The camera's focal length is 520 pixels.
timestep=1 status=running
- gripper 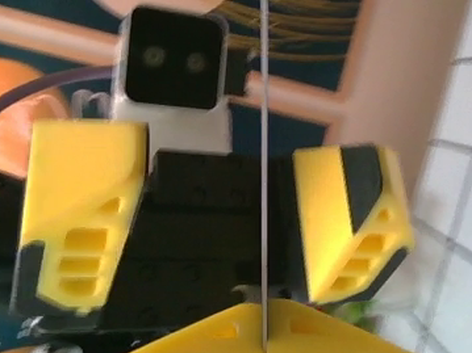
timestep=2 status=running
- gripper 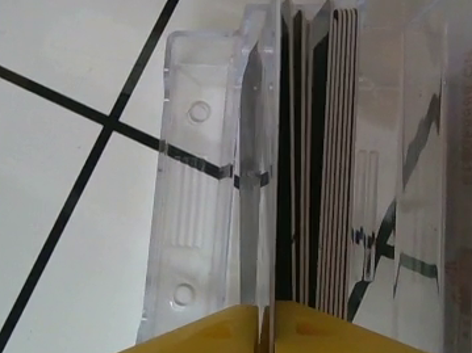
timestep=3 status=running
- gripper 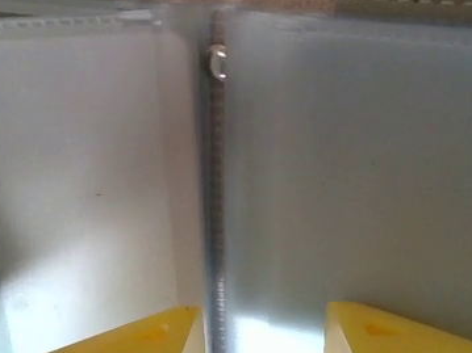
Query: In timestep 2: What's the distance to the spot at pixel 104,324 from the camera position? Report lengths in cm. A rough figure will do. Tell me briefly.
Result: Approximately 18 centimeters.
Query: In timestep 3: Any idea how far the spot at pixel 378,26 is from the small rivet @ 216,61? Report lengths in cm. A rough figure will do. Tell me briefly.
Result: Around 3 centimeters.
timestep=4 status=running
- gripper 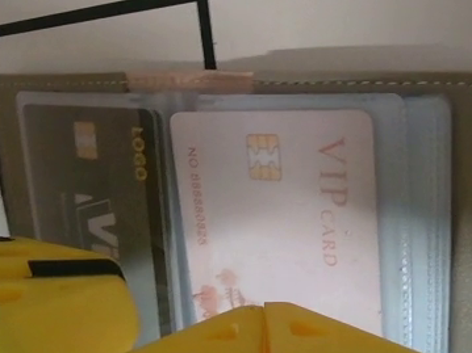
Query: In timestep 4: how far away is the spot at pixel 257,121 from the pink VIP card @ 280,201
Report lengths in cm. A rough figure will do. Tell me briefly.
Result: It's about 2 centimeters.
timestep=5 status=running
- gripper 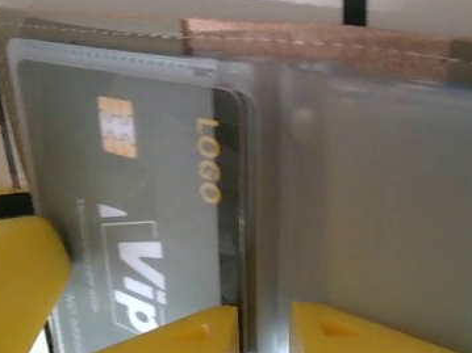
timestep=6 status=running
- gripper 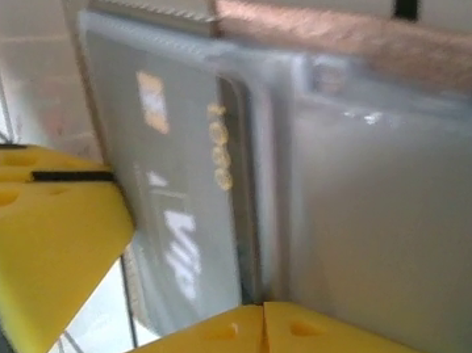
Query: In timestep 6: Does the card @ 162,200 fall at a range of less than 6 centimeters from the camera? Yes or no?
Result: no
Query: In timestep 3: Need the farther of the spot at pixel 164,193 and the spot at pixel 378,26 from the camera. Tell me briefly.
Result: The spot at pixel 164,193, it's more distant.
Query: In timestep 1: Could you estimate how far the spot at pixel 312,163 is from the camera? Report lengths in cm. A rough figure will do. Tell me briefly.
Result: That's 19 centimeters.
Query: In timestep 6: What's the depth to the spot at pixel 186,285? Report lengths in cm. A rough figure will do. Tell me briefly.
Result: The depth is 12 centimeters.
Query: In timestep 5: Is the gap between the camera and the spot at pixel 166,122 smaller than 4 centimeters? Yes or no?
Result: no
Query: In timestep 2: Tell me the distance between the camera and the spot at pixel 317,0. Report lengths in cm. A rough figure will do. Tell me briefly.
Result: 18 centimeters.
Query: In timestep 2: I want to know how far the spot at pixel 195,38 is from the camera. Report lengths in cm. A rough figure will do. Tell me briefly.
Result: Close to 18 centimeters.
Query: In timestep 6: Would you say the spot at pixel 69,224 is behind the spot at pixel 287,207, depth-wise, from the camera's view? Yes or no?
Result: yes
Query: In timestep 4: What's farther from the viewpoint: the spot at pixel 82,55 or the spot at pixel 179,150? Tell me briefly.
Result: That's the spot at pixel 82,55.
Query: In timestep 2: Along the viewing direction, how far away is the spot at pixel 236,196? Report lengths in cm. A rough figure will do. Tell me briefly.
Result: I'd say 17 centimeters.
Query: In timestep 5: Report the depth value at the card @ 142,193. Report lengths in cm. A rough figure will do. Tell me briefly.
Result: Its depth is about 10 centimeters.
